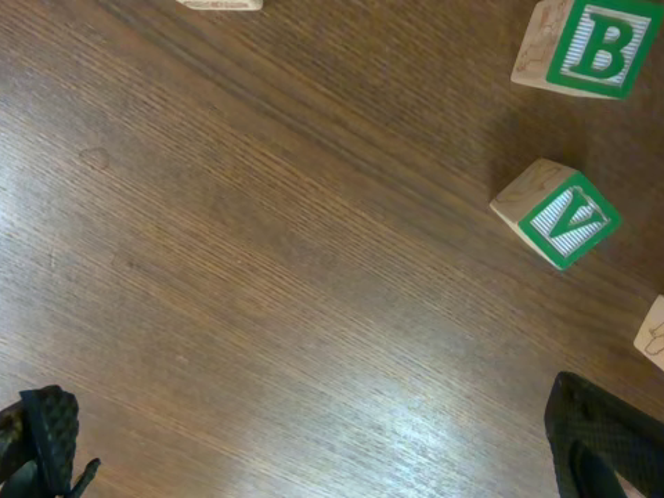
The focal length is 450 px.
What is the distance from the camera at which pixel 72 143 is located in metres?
0.194

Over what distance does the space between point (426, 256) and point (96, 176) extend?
0.521ft

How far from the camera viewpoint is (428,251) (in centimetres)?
21.6

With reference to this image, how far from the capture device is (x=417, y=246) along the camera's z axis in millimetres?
215

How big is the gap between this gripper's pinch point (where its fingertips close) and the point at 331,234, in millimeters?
124

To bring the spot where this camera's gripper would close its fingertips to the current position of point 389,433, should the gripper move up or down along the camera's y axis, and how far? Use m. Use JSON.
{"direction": "down", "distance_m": 0.070}

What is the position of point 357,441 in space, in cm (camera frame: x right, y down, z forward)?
(1.4, 11.0, 25.7)

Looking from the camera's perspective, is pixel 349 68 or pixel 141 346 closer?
pixel 349 68

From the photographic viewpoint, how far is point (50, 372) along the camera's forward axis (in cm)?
23.7

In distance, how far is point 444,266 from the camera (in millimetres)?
219

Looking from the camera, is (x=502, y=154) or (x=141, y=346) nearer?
(x=502, y=154)

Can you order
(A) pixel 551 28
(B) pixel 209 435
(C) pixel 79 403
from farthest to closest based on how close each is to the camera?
(B) pixel 209 435 > (A) pixel 551 28 > (C) pixel 79 403

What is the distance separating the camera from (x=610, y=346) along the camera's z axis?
237mm

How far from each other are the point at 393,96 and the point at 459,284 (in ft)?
0.309

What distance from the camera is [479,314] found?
0.229 m

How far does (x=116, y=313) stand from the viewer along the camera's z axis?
0.737ft

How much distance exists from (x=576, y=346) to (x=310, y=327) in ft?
0.444

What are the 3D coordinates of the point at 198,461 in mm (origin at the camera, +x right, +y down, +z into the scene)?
(-80, 127, 261)

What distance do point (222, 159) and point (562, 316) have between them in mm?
181

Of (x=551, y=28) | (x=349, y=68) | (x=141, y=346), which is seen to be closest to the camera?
(x=551, y=28)

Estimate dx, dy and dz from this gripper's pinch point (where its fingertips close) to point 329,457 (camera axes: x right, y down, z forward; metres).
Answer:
(0.007, 0.087, 0.166)

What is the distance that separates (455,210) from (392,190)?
31 millimetres

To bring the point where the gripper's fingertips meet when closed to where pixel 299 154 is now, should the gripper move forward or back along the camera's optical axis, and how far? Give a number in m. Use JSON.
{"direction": "forward", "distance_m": 0.104}

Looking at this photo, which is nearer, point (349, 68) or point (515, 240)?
point (349, 68)

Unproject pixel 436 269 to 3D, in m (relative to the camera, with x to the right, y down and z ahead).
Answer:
(0.049, 0.010, 0.219)

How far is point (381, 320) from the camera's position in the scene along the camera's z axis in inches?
9.00
